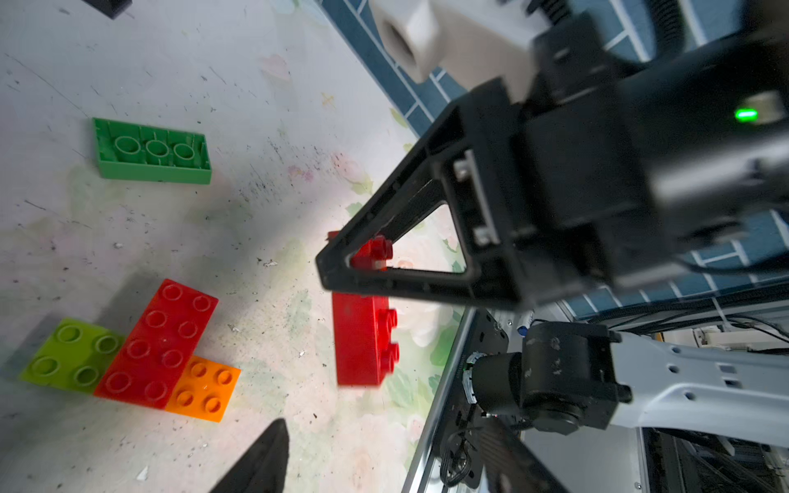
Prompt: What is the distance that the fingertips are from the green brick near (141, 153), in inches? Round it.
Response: The straight-line distance between the gripper tips and the green brick near (141, 153) is 9 inches.

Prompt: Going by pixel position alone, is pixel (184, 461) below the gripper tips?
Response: Yes.

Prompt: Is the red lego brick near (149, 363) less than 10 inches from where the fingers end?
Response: Yes.

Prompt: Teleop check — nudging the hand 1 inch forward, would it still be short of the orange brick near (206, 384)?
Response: Yes.

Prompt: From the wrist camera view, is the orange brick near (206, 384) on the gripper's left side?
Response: Yes.

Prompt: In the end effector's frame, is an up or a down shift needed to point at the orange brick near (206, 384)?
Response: In the gripper frame, the vertical direction toward the orange brick near (206, 384) is down.

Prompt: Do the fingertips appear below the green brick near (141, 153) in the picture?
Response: Yes.

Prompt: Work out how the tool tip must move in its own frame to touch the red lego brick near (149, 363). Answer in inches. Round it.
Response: The TCP reaches the red lego brick near (149, 363) after a tool-frame translation of 5 inches to the left, 1 inch down and 2 inches forward.

